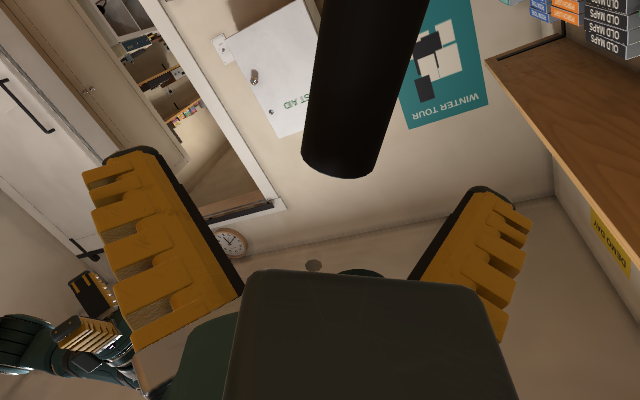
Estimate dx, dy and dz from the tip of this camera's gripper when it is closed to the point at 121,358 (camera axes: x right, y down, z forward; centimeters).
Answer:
(-28.4, 23.0, 33.2)

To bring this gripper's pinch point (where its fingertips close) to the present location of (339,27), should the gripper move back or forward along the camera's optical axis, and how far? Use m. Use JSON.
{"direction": "back", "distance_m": 0.042}

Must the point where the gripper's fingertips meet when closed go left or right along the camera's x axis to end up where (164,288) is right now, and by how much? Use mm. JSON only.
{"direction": "left", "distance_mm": 35}

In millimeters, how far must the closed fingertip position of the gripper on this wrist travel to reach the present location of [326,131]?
32

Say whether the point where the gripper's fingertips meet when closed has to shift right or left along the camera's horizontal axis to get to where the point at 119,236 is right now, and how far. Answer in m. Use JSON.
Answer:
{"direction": "left", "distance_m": 0.054}

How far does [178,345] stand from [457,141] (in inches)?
63.02

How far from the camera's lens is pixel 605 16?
0.40 meters

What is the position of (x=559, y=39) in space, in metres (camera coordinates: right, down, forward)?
(0.740, -0.496, 0.995)

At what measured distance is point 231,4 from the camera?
4.387ft

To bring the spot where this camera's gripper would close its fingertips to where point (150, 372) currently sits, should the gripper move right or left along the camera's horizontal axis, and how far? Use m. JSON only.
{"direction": "left", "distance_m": 0.031}

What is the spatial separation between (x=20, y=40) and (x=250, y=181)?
202.3cm

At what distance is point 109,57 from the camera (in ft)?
9.19

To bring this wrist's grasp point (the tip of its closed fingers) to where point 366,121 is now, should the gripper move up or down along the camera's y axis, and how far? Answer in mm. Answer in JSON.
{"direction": "up", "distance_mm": 23}

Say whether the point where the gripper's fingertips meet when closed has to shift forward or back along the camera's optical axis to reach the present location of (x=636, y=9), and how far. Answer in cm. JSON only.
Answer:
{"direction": "forward", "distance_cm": 22.3}

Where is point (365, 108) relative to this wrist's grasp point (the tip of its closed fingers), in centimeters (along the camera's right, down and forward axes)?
(1.5, -2.6, -3.1)

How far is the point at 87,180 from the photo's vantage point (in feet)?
0.32

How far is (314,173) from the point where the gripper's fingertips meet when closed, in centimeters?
163.3

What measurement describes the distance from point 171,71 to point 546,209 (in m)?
3.90

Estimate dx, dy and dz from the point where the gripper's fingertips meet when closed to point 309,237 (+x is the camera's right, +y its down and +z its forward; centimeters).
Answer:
(-6.6, 24.2, 192.7)

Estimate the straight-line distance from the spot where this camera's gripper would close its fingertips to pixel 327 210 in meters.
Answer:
1.77
